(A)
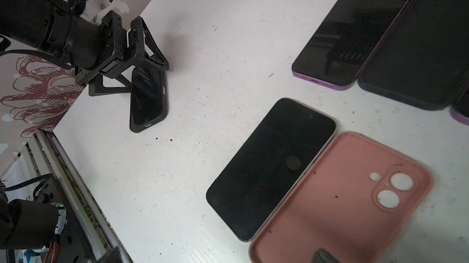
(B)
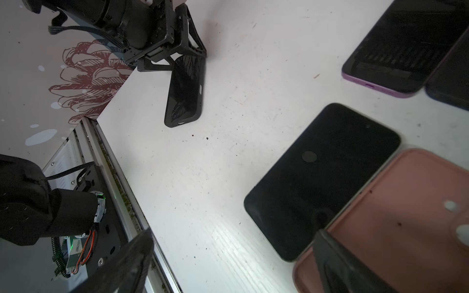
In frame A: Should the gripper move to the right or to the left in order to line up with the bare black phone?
left
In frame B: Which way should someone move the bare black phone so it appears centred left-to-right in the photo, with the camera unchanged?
left
